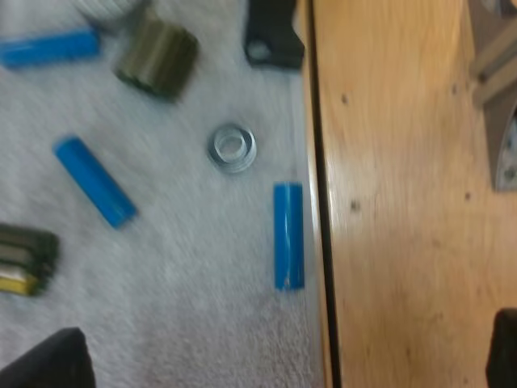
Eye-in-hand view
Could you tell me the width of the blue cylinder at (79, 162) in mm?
17

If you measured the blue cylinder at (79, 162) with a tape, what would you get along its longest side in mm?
62

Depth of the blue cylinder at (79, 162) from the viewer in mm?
290

